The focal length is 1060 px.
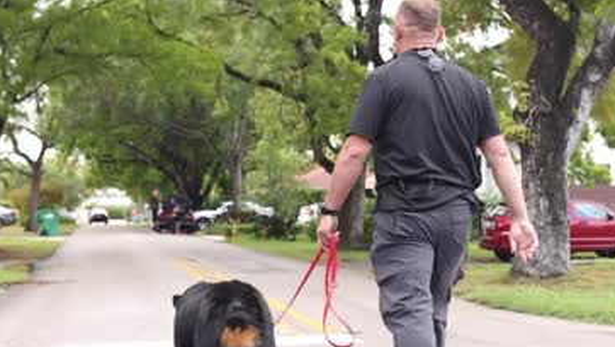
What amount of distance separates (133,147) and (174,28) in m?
36.1

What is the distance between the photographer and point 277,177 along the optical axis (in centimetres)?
4115

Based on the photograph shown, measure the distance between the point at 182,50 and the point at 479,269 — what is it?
10354 mm

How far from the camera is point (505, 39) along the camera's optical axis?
26.2 meters

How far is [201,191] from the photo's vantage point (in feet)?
219

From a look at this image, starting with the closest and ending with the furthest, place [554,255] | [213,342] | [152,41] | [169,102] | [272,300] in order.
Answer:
[213,342]
[272,300]
[554,255]
[152,41]
[169,102]

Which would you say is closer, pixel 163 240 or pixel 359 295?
pixel 359 295

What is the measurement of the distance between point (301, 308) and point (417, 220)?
8529mm

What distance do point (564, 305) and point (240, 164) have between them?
3940 cm

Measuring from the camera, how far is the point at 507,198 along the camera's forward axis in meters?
5.36

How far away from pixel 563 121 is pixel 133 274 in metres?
8.60

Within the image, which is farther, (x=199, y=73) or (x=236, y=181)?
(x=236, y=181)

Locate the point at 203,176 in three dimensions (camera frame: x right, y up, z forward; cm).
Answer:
(-642, -17, 6569)

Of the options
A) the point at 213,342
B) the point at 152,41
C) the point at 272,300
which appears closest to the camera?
the point at 213,342

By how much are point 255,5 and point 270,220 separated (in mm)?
13442

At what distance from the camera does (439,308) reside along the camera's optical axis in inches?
214

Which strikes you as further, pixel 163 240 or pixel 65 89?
pixel 163 240

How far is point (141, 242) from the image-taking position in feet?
128

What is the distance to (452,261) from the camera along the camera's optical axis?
5.31 meters

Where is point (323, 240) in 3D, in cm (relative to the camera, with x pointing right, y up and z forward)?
(8, -33, 521)

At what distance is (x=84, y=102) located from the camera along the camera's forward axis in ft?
166

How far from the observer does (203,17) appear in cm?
2884

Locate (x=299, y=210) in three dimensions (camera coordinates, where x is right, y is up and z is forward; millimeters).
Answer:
(-293, -1417, 41086)
